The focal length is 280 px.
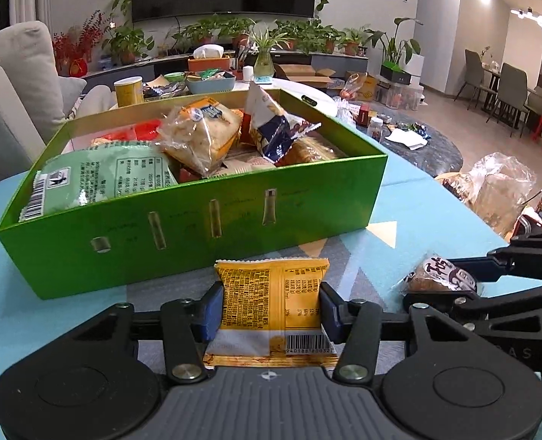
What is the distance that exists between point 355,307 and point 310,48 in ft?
8.76

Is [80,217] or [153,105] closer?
[80,217]

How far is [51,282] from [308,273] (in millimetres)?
172

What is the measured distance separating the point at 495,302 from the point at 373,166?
5.03 inches

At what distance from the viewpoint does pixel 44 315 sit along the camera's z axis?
0.15 metres

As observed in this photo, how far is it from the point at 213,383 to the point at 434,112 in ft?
11.44

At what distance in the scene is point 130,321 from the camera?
84 mm

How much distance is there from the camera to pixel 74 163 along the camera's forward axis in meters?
0.15

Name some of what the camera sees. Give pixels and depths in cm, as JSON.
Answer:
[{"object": "green box", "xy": [193, 227], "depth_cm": 17.1}, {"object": "yellow packet", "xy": [271, 302], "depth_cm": 13.2}]

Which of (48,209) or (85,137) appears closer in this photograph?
(48,209)

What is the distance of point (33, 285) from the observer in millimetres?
145

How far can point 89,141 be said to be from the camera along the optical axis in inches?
11.17

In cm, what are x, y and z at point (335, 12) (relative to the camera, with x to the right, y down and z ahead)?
(64.0, -204.4, 220.5)

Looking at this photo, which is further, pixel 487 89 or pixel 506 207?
pixel 487 89

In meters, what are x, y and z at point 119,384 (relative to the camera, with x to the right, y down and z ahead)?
(-0.034, 0.037, 0.049)

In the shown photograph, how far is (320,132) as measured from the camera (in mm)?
274

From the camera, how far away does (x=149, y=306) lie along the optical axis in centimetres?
16.8

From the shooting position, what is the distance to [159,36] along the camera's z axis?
1.85 m
